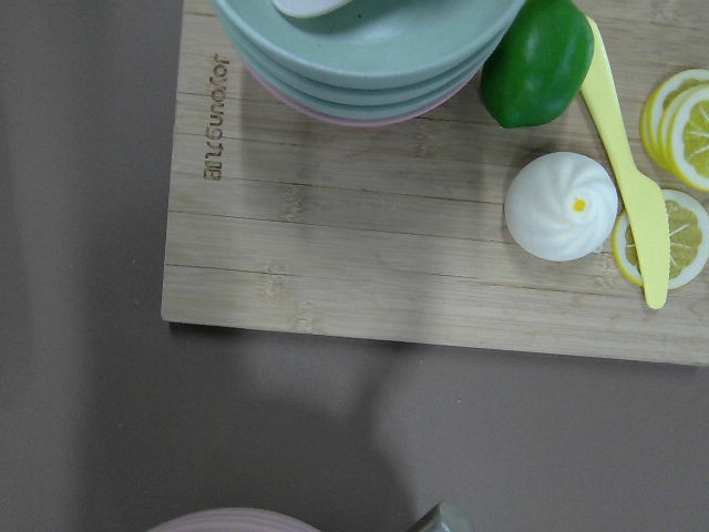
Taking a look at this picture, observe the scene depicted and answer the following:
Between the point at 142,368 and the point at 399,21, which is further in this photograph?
the point at 142,368

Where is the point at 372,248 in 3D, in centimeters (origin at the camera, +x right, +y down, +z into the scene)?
(1.0, -0.9, 29.6)

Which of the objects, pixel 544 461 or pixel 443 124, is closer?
pixel 443 124

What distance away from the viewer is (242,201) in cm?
29.1

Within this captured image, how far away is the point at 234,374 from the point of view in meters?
0.312

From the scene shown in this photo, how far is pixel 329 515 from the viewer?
1.046ft

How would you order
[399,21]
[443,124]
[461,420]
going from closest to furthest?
[399,21] < [443,124] < [461,420]

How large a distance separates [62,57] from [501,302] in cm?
29.4

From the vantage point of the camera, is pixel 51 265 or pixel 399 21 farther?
pixel 51 265

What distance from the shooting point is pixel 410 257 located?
298 millimetres

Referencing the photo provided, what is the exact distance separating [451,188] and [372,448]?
0.164m

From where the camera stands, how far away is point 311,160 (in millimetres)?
291

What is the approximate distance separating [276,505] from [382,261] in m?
0.167

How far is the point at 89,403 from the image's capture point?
31.3cm

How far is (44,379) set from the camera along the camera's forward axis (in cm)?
31.1

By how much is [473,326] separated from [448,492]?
10.7cm

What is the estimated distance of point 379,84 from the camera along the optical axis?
0.609 ft

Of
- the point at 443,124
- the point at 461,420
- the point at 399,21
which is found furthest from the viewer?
the point at 461,420

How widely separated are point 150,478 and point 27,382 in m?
0.095

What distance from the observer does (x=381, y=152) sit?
0.293 metres

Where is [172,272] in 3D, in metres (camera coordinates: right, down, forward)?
(-0.106, 0.004, 0.295)

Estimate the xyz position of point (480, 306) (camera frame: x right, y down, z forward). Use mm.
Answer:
(73, 25, 302)

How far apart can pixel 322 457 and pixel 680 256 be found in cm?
24.2
